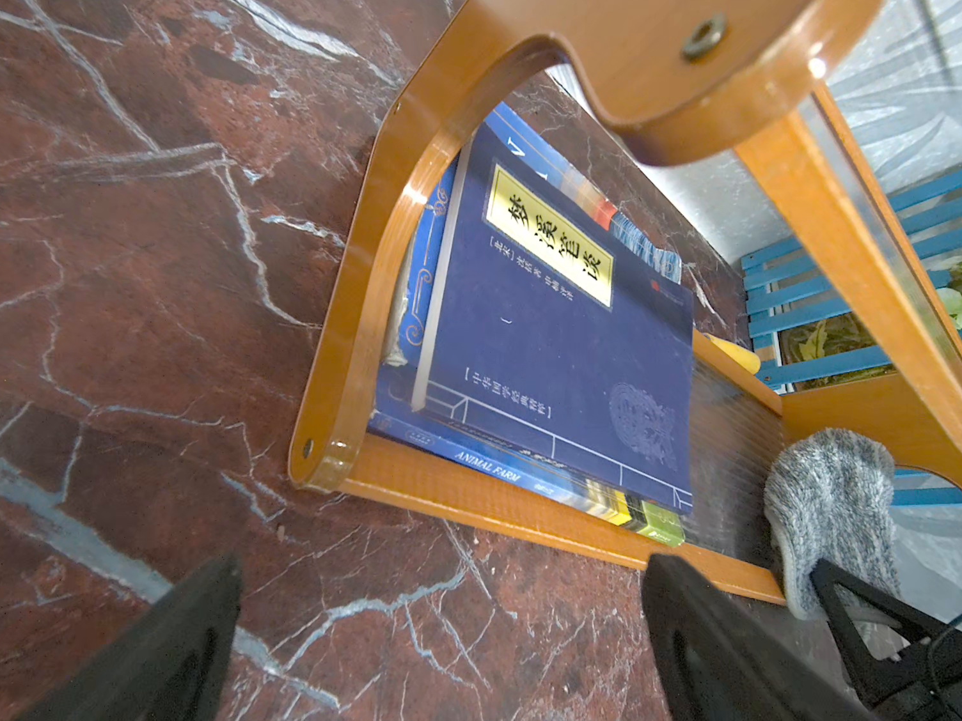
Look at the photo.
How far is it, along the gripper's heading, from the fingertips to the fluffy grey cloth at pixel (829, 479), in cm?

19.4 cm

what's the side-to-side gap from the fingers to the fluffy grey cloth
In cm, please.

31.0 cm right

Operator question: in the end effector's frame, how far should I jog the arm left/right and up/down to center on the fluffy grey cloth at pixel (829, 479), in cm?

31.0 cm right, 16.2 cm down

